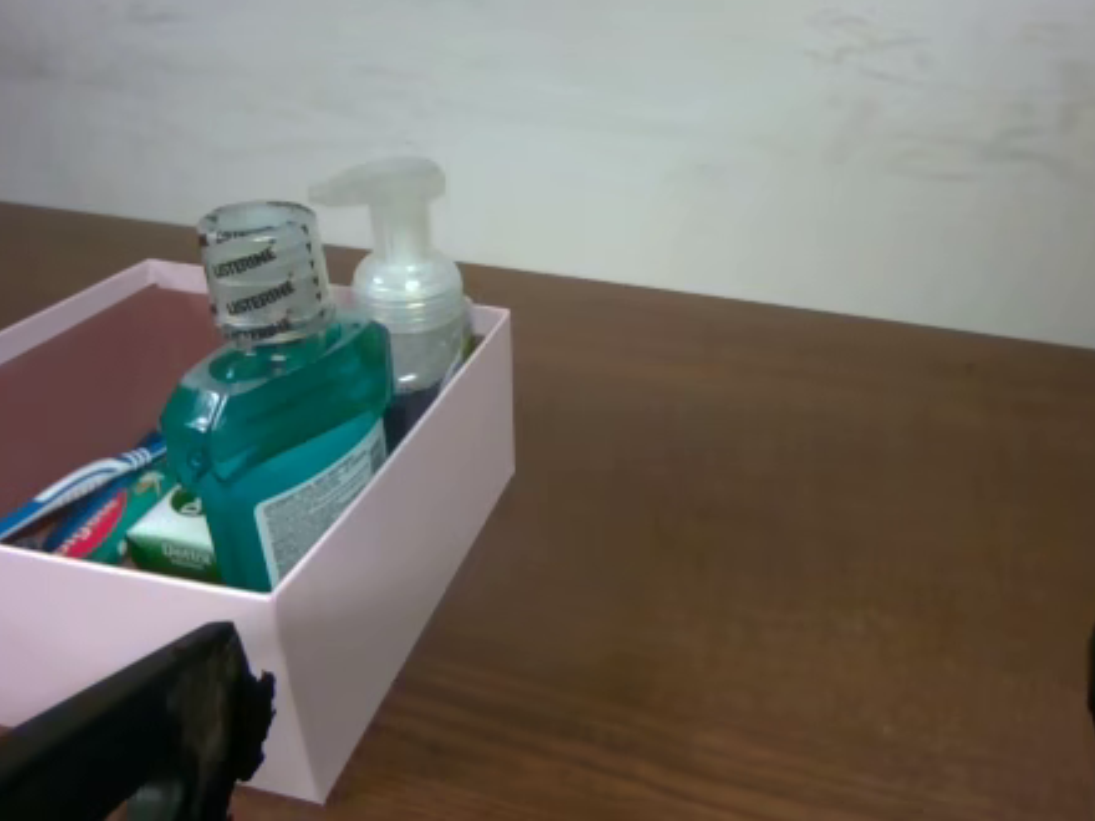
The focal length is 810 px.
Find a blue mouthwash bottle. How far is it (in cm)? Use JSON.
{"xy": [272, 424], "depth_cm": 23.5}
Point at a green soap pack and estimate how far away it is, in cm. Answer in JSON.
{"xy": [165, 538], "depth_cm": 32.7}
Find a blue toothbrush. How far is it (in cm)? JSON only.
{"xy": [100, 471], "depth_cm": 36.1}
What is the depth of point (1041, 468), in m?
0.447
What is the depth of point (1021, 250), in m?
0.573
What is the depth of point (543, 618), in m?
0.333
